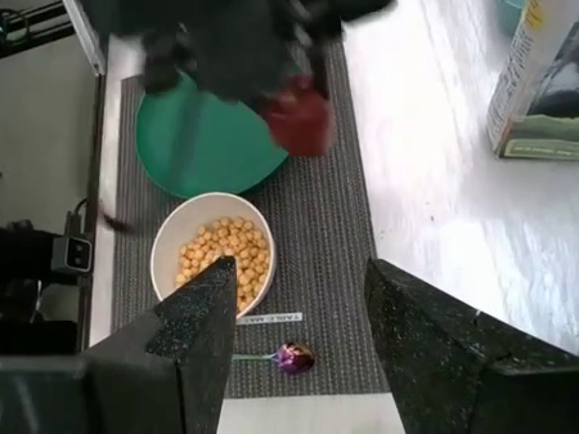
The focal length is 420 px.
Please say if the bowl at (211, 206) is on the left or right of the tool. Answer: left
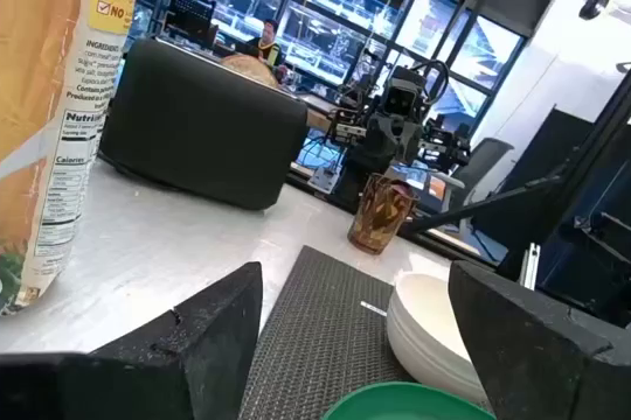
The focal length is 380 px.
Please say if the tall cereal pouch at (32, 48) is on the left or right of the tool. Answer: left
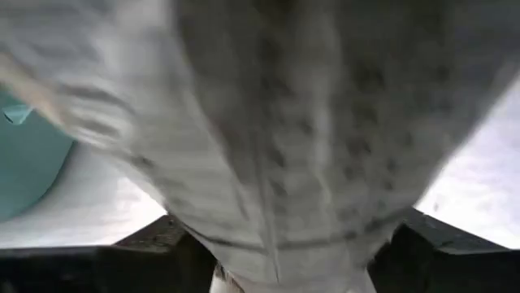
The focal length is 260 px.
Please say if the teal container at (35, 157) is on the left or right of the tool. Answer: left
